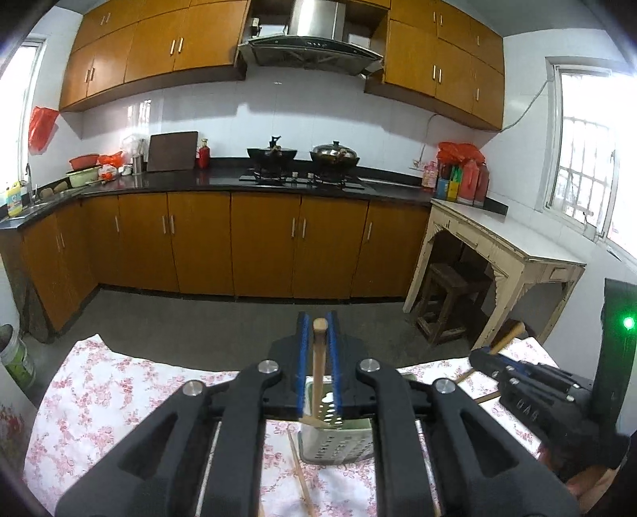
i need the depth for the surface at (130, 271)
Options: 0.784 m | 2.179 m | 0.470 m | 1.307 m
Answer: 1.307 m
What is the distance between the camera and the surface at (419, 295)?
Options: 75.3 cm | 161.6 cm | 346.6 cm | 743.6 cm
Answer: 161.6 cm
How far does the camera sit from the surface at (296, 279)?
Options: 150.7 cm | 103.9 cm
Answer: 150.7 cm
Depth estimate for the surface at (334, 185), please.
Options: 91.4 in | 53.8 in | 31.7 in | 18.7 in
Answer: 53.8 in
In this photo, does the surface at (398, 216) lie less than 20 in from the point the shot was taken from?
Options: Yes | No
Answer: No
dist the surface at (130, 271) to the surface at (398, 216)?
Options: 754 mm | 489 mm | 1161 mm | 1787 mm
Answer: 1787 mm
